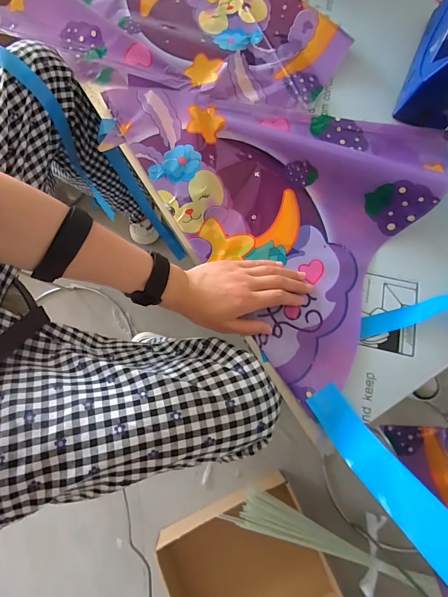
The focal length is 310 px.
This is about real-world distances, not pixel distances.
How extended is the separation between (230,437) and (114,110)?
0.451m

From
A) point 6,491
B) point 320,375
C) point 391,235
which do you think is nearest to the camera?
point 6,491

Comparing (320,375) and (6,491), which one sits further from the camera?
(320,375)

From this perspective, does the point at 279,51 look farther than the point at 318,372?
Yes

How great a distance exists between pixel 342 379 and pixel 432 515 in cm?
13.1

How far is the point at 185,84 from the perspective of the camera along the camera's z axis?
43.4 centimetres

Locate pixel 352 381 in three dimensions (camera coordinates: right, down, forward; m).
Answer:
(0.149, 0.096, 0.404)

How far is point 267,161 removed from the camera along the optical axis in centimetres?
43.0

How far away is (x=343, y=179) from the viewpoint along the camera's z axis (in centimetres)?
41.7

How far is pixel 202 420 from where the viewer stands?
12.89 inches

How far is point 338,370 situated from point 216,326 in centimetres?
15.2

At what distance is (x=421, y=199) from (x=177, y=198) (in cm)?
29.6

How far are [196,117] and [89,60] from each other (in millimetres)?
207

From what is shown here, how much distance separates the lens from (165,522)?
777 millimetres

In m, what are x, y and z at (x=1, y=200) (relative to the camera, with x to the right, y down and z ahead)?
(-0.169, -0.074, 0.210)

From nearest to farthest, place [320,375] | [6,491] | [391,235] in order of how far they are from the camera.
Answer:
[6,491] < [320,375] < [391,235]

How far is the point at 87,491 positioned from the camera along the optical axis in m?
0.329

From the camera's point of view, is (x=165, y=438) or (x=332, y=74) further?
(x=332, y=74)

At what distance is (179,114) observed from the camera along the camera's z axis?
1.353 feet

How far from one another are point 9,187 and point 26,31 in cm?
40.0

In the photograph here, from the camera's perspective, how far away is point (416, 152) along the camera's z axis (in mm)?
464

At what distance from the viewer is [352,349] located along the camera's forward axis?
40.2 centimetres

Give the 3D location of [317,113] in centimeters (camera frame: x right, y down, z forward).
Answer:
(13.4, -27.4, 44.9)
